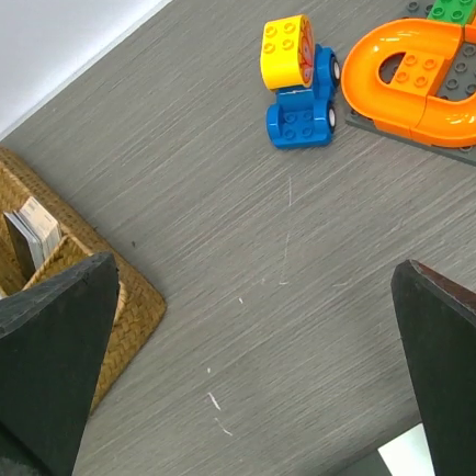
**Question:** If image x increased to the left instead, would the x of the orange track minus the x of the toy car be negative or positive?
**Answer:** negative

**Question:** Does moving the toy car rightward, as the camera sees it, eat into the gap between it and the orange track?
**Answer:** yes

